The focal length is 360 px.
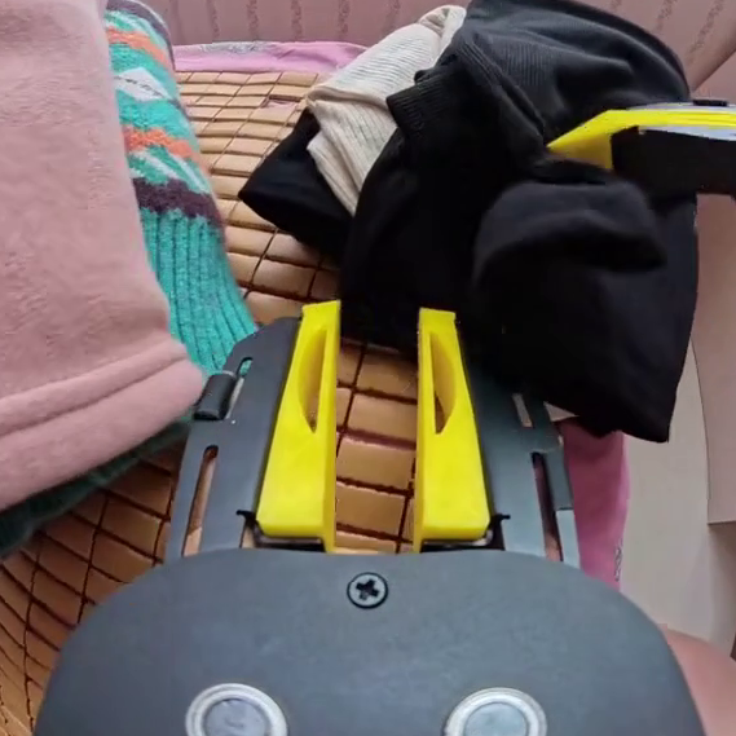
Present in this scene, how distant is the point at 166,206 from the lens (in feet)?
0.470

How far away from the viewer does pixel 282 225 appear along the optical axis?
0.185 meters

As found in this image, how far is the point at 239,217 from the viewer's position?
22.0 centimetres

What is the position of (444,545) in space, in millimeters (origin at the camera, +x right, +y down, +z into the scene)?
(14, 35, 67)

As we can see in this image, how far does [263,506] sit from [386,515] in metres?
0.109

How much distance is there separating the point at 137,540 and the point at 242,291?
0.484 ft

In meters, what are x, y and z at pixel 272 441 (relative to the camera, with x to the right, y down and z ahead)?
(-0.021, 0.017, 0.079)

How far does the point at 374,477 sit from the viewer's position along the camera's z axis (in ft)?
0.563

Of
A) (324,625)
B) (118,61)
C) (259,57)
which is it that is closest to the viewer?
(324,625)

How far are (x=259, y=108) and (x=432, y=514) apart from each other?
344 millimetres

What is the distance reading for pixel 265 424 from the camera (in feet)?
0.269

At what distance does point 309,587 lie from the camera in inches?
2.08

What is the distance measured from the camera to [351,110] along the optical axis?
16.0 cm

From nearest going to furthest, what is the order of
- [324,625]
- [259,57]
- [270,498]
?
[324,625] < [270,498] < [259,57]

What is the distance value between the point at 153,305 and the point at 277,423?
4.6 centimetres

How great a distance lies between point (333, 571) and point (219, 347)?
0.126 meters

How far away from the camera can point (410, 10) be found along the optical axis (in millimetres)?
621

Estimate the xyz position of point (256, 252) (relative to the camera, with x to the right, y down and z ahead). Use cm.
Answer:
(-6.9, -6.9, 21.1)

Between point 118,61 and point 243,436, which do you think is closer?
point 243,436

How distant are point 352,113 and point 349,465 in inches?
7.04

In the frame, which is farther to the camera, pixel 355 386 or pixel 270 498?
pixel 355 386

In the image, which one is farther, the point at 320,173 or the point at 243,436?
the point at 320,173

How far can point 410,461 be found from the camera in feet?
0.573
